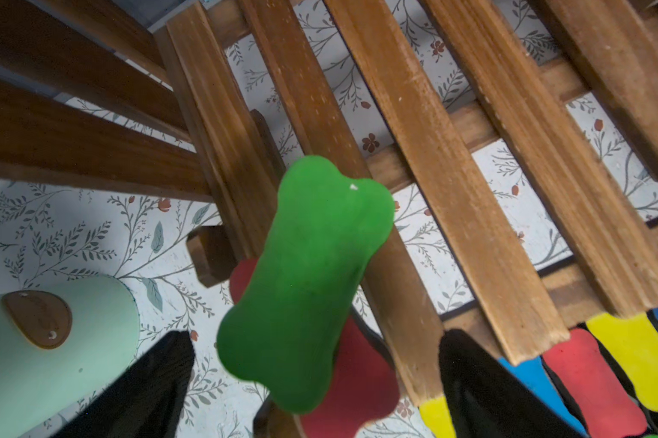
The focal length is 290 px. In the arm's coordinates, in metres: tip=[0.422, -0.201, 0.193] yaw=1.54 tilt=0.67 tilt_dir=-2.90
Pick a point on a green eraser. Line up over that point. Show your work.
Green eraser: at (278, 332)
Where the gripper would land: (311, 344)
Gap right in the picture ≈ -0.007 m
Gap up in the picture ≈ 0.007 m
Picture right, in the arm's axes = (cos(yaw), sin(yaw)) = (cos(1.54), sin(1.54)) = (0.031, 1.000)
Picture up, in the arm's axes = (-sin(yaw), cos(yaw)) = (-1.000, 0.031)
Move = gap right × picture right + gap up × picture up = -0.007 × (0.031, 1.000) + 0.007 × (-1.000, 0.031) = (-0.007, -0.007) m
Target = tip + move = (0.422, -0.201) + (-0.007, -0.007) = (0.415, -0.208) m
Distance to move = √((-0.007)² + (-0.007)²) = 0.010 m
Already lined up (within 0.02 m)? 0.010 < 0.02, so yes
